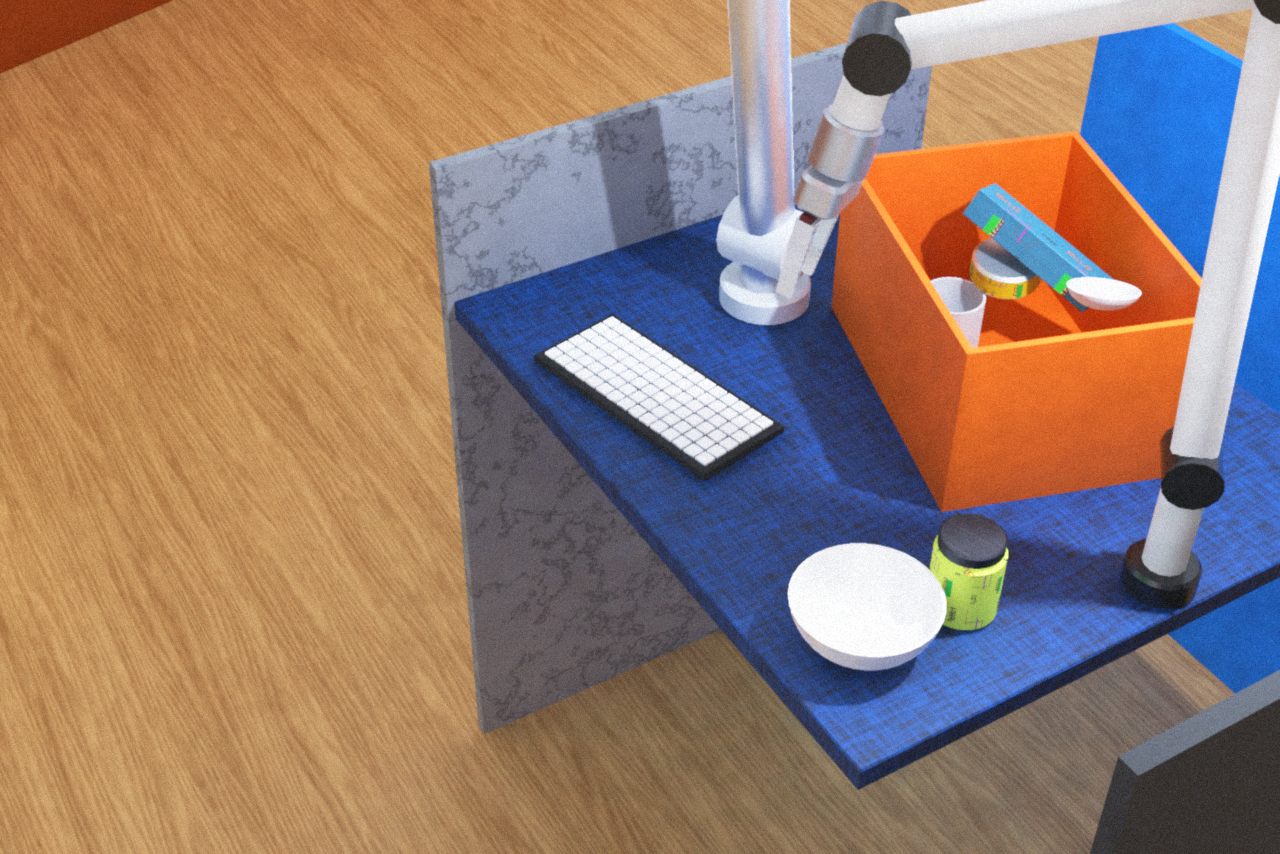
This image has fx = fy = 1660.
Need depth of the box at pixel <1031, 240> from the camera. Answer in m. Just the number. 1.96
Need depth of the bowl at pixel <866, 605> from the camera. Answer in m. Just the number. 1.73
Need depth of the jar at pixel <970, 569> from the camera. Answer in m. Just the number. 1.66
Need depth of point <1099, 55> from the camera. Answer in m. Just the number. 2.56
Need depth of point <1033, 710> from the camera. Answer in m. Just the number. 2.74
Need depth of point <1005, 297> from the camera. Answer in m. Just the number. 2.01
